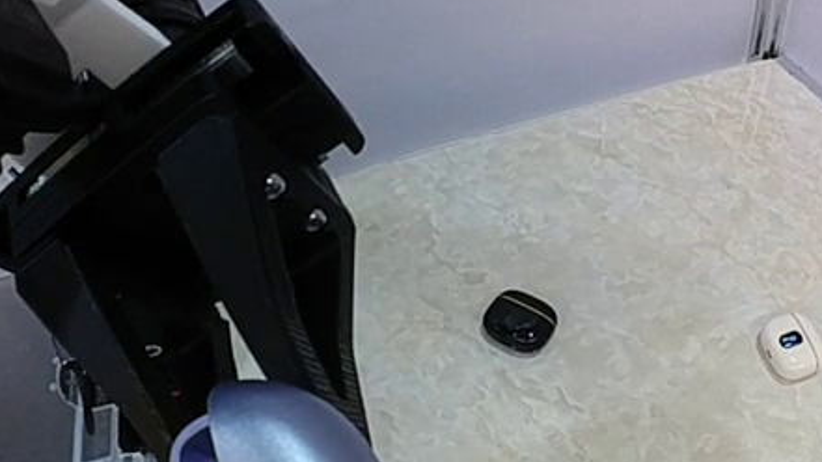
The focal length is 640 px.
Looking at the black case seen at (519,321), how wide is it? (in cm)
5.3 cm
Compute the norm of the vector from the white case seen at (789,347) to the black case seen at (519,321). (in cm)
20.8 cm
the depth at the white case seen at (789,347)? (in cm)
40.4 cm
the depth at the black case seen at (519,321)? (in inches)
18.4 in
